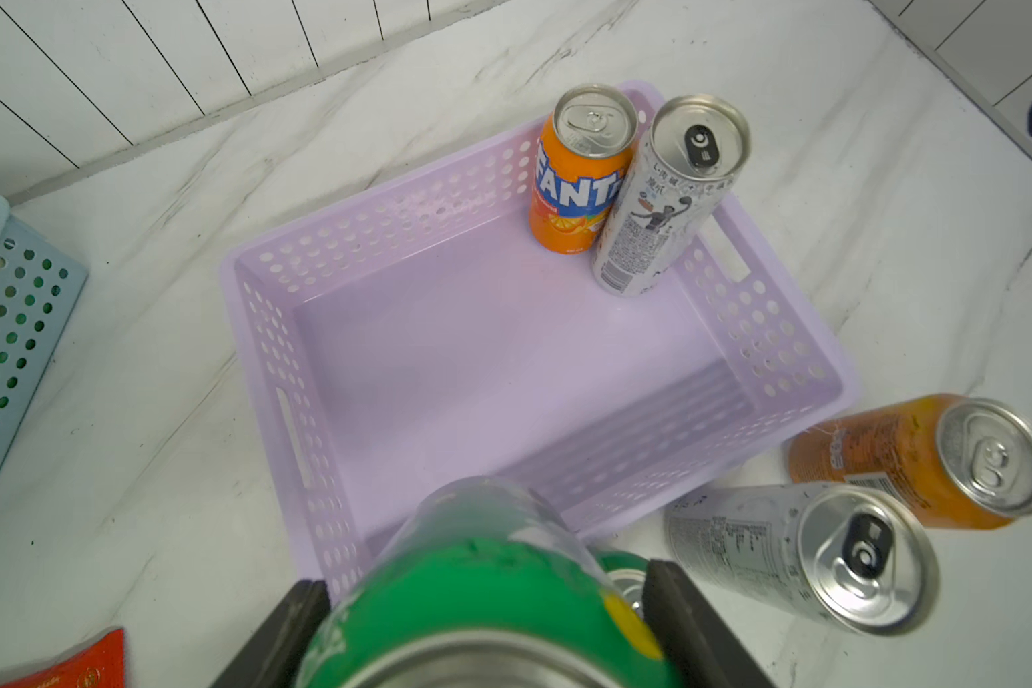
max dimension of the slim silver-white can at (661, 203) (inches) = 5.4
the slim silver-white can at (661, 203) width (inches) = 1.9
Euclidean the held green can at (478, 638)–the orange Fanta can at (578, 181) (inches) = 10.8
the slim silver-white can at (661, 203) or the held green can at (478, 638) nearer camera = held green can
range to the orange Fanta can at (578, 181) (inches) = 11.3
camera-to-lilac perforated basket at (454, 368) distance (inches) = 13.9
